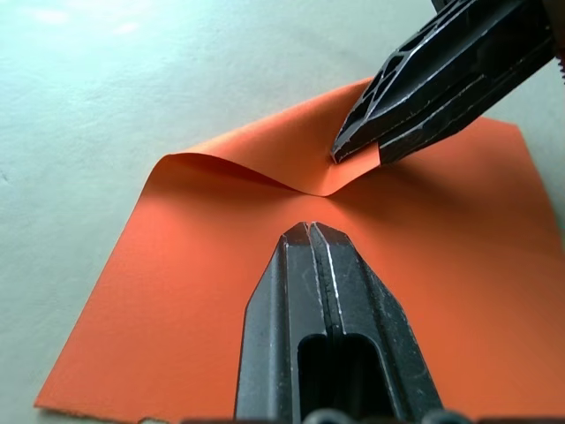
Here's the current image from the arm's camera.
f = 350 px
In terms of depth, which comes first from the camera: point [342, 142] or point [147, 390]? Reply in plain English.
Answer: Point [147, 390].
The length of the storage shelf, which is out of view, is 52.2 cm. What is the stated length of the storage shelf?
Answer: The stated length of the storage shelf is 52.2 cm.
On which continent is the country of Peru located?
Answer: Peru is located in South America.
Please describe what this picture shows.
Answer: Two black robotic grippers are positioned over an orange sheet on a pale grey-green surface, and one of them is holding a folded-over part of the sheet.
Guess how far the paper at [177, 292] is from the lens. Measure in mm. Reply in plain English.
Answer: Somewhere near 90mm.
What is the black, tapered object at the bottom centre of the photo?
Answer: A robotic gripper
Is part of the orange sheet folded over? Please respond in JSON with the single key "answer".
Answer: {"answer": "yes"}
